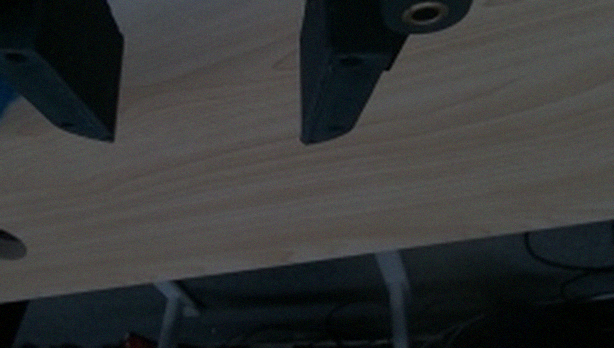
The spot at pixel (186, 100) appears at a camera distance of 27.4 centimeters.
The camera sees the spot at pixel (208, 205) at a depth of 34.4 centimeters.
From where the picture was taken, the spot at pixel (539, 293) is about 169.1 centimeters away.
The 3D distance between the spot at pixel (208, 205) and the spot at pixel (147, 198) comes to 4.0 centimeters.
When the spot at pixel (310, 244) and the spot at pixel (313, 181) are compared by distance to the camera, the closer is the spot at pixel (313, 181).
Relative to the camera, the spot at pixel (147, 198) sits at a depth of 34.1 centimeters.
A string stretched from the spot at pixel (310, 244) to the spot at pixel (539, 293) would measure 151.9 centimeters.
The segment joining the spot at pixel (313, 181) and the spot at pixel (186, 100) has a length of 9.2 centimeters.
